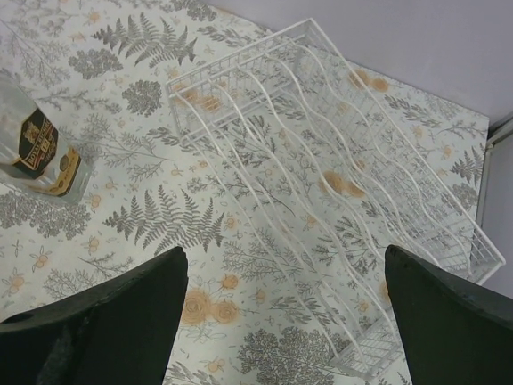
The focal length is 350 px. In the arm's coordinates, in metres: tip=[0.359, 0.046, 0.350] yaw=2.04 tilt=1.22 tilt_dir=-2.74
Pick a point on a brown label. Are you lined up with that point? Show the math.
Brown label: at (38, 134)
Spot straight below the gripper: (243, 309)
Gap right in the image ≈ -0.215 m
Gap up in the image ≈ 0.155 m
Image right, in the arm's axes = (cos(yaw), sin(yaw)) = (cos(2.04), sin(2.04)) = (-0.452, 0.892)
Image up, in the arm's axes = (-sin(yaw), cos(yaw)) = (-0.892, -0.452)
Move = gap right × image right + gap up × image up = -0.215 × (-0.452, 0.892) + 0.155 × (-0.892, -0.452) = (-0.041, -0.262) m
Target = tip + move = (0.359, 0.046) + (-0.041, -0.262) = (0.318, -0.216) m
Length of the move = √((-0.041)² + (-0.262)²) = 0.265 m
Lined up (within 0.02 m)? 0.265 ≥ 0.02, so no
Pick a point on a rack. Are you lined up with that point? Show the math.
Rack: at (296, 126)
Spot straight below the gripper: (243, 309)
Gap right in the image ≈ 0.072 m
Gap up in the image ≈ 0.280 m
Image right, in the arm's axes = (cos(yaw), sin(yaw)) = (cos(2.04), sin(2.04)) = (-0.452, 0.892)
Image up, in the arm's axes = (-sin(yaw), cos(yaw)) = (-0.892, -0.452)
Move = gap right × image right + gap up × image up = 0.072 × (-0.452, 0.892) + 0.280 × (-0.892, -0.452) = (-0.282, -0.062) m
Target = tip + move = (0.359, 0.046) + (-0.282, -0.062) = (0.077, -0.016) m
Length of the move = √((-0.282)² + (-0.062)²) = 0.289 m
Lined up (within 0.02 m)? 0.289 ≥ 0.02, so no
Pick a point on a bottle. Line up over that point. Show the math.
Bottle: at (40, 163)
Spot straight below the gripper: (243, 309)
Gap right in the image ≈ -0.219 m
Gap up in the image ≈ 0.134 m
Image right, in the arm's axes = (cos(yaw), sin(yaw)) = (cos(2.04), sin(2.04)) = (-0.452, 0.892)
Image up, in the arm's axes = (-sin(yaw), cos(yaw)) = (-0.892, -0.452)
Move = gap right × image right + gap up × image up = -0.219 × (-0.452, 0.892) + 0.134 × (-0.892, -0.452) = (-0.021, -0.256) m
Target = tip + move = (0.359, 0.046) + (-0.021, -0.256) = (0.338, -0.210) m
Length of the move = √((-0.021)² + (-0.256)²) = 0.257 m
Lined up to begin with (within 0.02 m)? 0.257 ≥ 0.02, so no
